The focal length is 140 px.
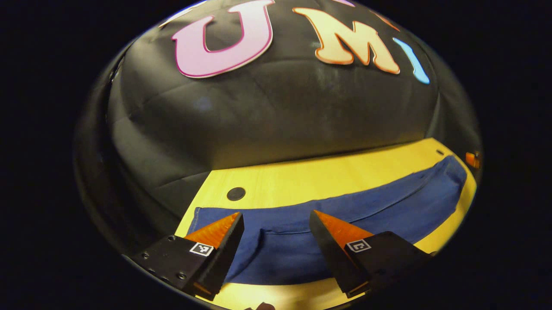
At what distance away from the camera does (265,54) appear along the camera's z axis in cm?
22.8

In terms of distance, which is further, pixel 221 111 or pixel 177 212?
pixel 177 212

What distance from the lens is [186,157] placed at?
0.407 metres

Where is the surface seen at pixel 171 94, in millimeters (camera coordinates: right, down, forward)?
(-296, -206, 268)

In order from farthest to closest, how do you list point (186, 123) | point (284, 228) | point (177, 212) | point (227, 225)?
point (177, 212)
point (186, 123)
point (284, 228)
point (227, 225)

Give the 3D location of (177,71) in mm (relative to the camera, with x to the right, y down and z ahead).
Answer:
(-271, -268, 230)

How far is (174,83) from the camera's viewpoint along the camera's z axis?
25.0 centimetres

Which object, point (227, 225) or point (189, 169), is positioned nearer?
point (227, 225)

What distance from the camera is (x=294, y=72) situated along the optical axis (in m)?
0.259

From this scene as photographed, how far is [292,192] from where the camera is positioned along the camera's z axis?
0.327 meters

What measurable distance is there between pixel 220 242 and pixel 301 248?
184 mm

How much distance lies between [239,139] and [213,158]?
126mm

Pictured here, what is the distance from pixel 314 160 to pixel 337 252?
36.9 centimetres

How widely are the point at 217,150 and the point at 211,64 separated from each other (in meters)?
0.285

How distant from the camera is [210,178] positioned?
430 millimetres

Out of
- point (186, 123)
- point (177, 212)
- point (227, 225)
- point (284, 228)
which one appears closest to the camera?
point (227, 225)

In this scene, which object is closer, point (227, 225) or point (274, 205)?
point (227, 225)

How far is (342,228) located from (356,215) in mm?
175

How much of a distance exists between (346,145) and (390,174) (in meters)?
0.180

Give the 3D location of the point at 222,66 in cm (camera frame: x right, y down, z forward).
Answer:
(-12.6, -24.7, 24.1)

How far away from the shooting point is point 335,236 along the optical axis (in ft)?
0.290

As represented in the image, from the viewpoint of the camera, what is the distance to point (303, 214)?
0.265 m

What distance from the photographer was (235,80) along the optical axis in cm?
26.8
